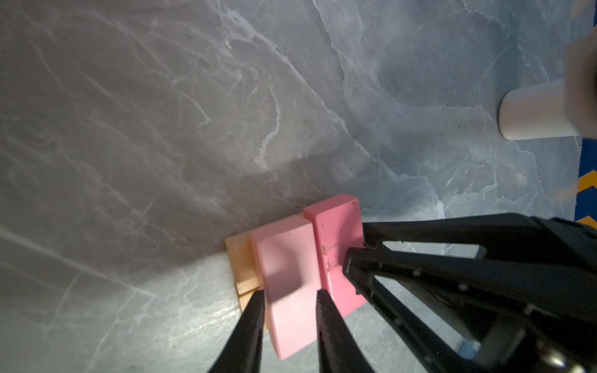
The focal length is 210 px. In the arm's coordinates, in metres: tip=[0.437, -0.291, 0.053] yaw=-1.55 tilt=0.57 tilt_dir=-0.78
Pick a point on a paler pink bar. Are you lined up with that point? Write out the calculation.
Paler pink bar: pixel (284, 258)
Where the gripper would land: (283, 295)
Offset right in the picture ≈ 0.000 m
Offset up in the picture ≈ 0.017 m
Picture right, in the arm's axes = (cos(yaw), sin(yaw)) = (cos(-1.55), sin(-1.55)) = (0.021, -1.000)
Picture up, in the arm's axes = (-sin(yaw), cos(yaw)) = (1.000, 0.021)
Move = offset right × picture right + offset up × picture up = 0.000 × (0.021, -1.000) + 0.017 × (1.000, 0.021) = (0.017, 0.000) m
New position = tip + move = (0.437, -0.291) + (0.017, 0.000) = (0.454, -0.291) m
Length of the move = √(0.017² + 0.000²) = 0.017 m
Lined up (within 0.02 m)? 0.017 < 0.02, so yes
